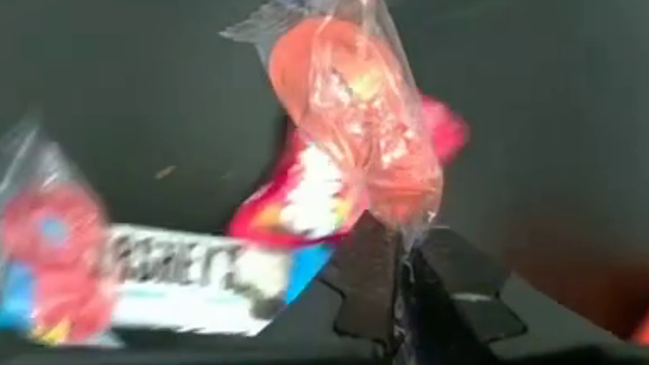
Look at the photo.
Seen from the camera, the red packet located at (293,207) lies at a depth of 18.6 cm.
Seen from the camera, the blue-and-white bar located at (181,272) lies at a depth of 17.4 cm.
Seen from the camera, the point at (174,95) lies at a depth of 18.4 cm.
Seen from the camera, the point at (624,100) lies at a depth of 24.3 cm.
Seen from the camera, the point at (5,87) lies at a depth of 16.9 cm.
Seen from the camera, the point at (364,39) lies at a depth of 11.4 cm.
